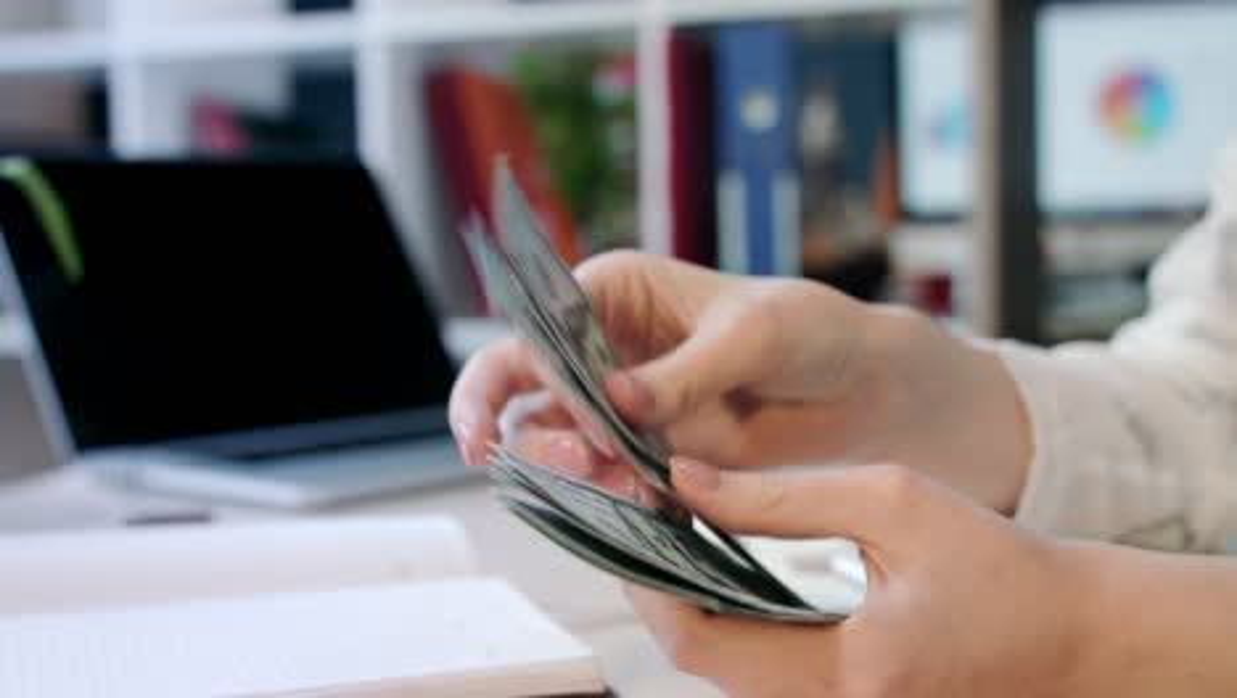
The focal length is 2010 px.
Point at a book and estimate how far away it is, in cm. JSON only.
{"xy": [757, 149], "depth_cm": 223.7}
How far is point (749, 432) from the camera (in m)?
1.37
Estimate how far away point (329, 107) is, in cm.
272.2
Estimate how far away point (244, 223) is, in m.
1.88
